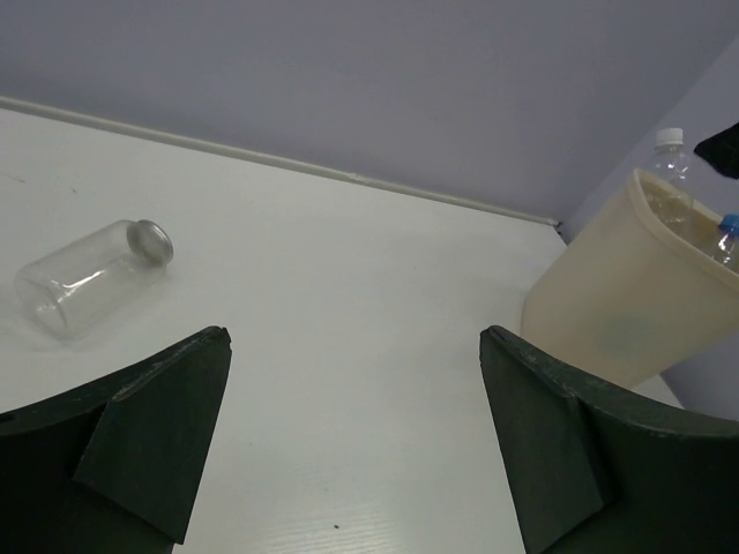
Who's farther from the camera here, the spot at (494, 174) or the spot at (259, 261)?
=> spot at (494, 174)
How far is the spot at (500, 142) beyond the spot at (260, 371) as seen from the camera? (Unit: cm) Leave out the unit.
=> 39.1
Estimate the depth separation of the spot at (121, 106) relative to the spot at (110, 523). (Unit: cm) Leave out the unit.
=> 57.3
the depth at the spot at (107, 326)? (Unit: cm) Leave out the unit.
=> 43.4
